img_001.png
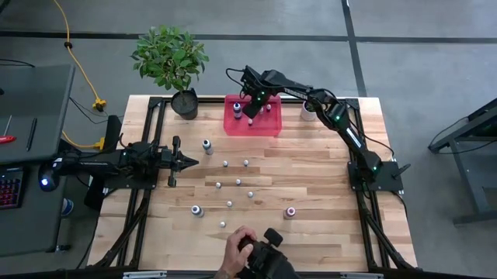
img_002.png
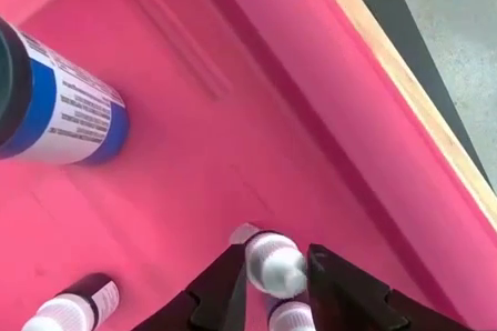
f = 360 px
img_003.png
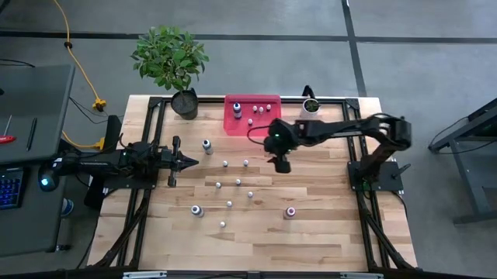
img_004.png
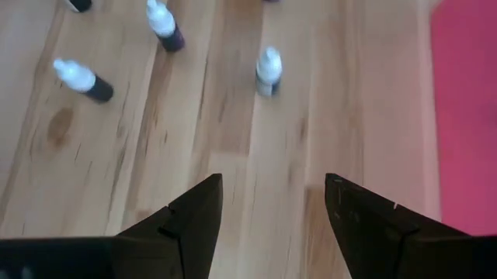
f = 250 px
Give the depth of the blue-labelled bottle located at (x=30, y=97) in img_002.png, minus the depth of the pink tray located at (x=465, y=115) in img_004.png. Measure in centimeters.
-11.8 centimeters
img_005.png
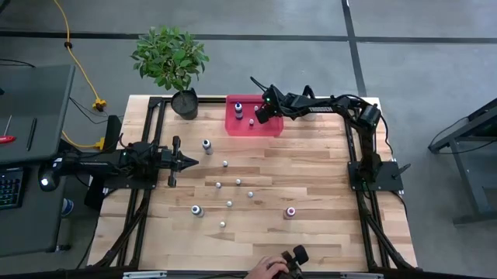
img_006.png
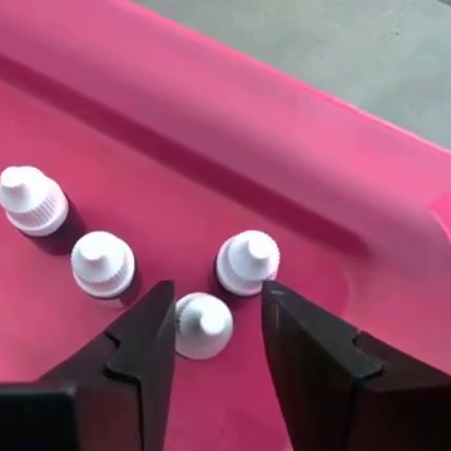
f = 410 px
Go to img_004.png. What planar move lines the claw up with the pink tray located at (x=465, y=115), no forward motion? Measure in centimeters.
right by 15.7 centimeters; up by 0.5 centimeters
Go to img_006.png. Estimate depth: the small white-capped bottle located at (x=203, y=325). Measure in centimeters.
10.3 centimeters
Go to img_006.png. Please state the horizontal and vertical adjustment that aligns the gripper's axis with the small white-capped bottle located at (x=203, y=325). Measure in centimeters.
left by 0.5 centimeters; down by 0.4 centimeters
